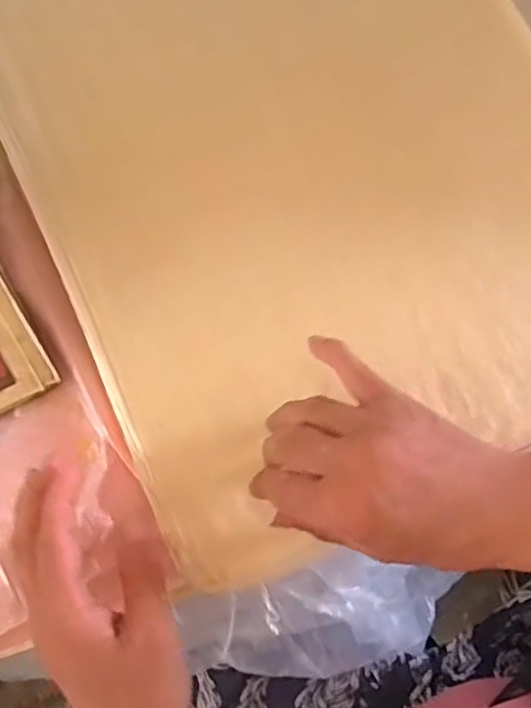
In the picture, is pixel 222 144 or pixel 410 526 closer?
pixel 410 526

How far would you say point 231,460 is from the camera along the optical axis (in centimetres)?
39.3

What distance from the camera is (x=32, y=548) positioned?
1.082 feet

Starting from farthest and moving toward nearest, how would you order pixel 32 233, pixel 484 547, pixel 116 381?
1. pixel 32 233
2. pixel 116 381
3. pixel 484 547

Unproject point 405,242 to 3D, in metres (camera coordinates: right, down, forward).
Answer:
(0.084, -0.064, 0.424)

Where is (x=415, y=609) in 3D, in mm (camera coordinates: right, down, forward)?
(103, 176, 466)

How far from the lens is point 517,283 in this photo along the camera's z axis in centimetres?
41.1

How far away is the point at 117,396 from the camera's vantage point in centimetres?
40.9

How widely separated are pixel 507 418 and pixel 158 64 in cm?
30.4

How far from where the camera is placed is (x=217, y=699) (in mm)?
451

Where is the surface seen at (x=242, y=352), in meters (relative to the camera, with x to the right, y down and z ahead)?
(-0.012, 0.001, 0.412)

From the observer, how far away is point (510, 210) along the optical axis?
0.425 m

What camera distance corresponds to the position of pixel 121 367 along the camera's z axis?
0.413 meters

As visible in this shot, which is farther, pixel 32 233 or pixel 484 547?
pixel 32 233

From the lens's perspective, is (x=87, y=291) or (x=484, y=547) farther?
(x=87, y=291)

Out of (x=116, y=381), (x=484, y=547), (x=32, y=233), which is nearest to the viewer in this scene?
(x=484, y=547)

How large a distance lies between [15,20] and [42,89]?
0.054m

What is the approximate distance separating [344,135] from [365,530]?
0.857ft

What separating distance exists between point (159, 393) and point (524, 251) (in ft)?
0.749

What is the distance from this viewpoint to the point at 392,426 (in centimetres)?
30.5

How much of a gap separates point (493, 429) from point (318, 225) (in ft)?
0.516

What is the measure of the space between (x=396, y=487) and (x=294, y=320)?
14.7cm

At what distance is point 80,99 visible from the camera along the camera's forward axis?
1.525 ft
